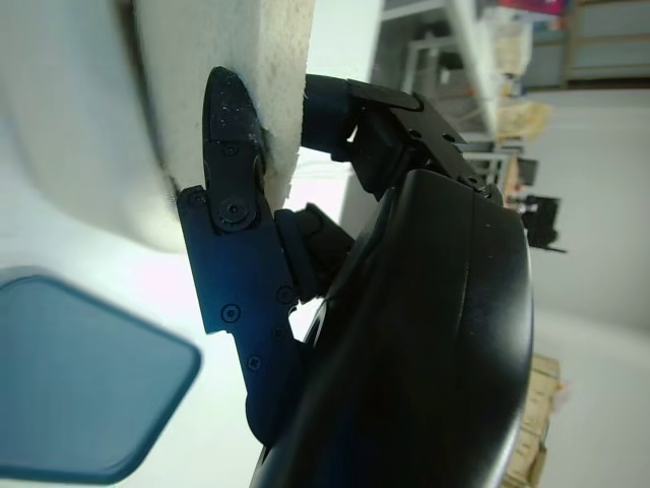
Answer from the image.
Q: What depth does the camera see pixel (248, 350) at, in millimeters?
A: 70 millimeters.
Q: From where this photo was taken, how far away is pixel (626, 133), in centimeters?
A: 367.9 centimeters.
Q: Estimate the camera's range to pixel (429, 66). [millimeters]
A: 2842 millimeters.
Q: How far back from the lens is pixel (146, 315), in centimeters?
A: 33.5 centimeters.
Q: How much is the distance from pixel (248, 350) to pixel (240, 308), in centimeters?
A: 1.0 centimeters.
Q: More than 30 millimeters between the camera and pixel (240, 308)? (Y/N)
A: Y.
